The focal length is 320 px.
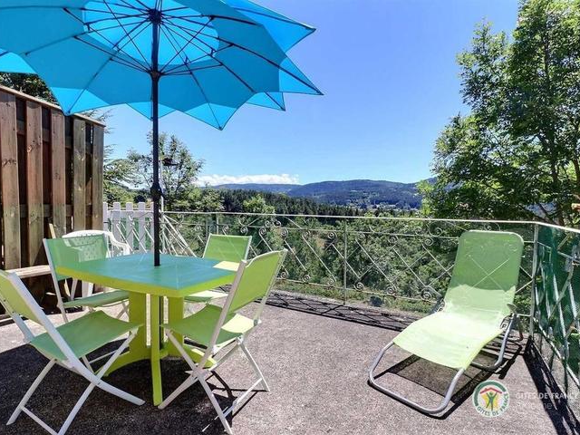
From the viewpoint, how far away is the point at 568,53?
9.68 m

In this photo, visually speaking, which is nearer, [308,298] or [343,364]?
[343,364]

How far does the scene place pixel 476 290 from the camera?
9.82 feet

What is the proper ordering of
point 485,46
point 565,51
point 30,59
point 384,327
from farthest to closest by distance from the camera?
1. point 485,46
2. point 565,51
3. point 384,327
4. point 30,59

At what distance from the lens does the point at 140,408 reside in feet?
6.62

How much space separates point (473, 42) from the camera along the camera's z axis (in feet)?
39.1

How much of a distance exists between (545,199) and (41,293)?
12895 millimetres

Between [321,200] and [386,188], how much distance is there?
3735 mm

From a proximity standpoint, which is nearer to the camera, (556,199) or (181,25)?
(181,25)

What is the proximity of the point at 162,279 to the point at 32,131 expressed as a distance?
9.54 ft

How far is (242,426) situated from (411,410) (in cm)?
108

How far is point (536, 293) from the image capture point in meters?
3.08

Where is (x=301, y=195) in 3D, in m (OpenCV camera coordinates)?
(0.64, -1.29, 18.64)

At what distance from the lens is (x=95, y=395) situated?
2155 mm

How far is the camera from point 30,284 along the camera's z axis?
3664mm

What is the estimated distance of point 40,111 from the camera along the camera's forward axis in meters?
3.67

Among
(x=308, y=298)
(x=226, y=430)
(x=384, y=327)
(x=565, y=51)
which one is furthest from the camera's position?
(x=565, y=51)

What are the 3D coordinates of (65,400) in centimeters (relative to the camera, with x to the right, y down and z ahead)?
(-148, 120, 208)

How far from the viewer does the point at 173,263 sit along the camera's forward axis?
2.78 m

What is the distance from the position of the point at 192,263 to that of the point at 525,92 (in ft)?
37.7

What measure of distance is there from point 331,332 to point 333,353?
1.65 feet

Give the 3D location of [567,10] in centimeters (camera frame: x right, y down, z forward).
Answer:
(829, -618, 973)

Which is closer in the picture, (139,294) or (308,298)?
(139,294)
